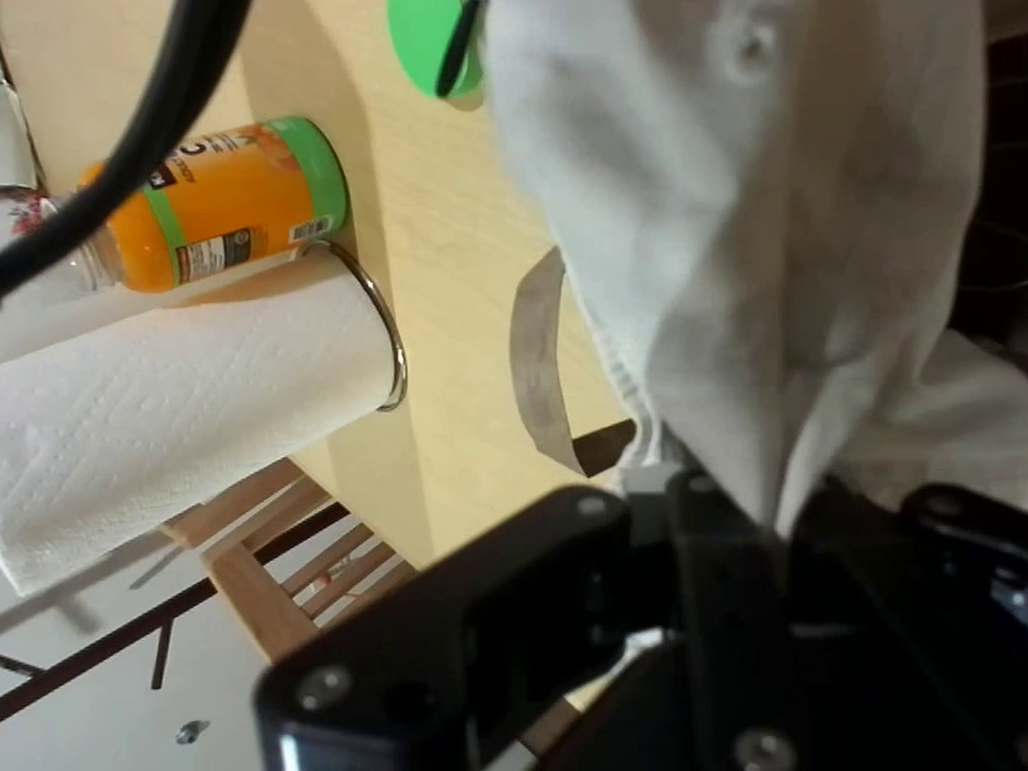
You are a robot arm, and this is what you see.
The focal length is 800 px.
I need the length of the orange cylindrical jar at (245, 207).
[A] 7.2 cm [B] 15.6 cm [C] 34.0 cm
B
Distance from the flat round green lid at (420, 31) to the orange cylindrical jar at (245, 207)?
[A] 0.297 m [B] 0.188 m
B
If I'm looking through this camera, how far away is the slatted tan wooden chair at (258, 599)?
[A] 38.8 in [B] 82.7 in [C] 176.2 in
A
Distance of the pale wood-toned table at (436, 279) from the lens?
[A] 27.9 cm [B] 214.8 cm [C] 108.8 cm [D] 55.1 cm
D
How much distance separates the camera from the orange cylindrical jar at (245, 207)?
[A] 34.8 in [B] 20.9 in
B
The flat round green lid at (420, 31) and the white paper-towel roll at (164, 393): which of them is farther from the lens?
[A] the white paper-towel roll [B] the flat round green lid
A
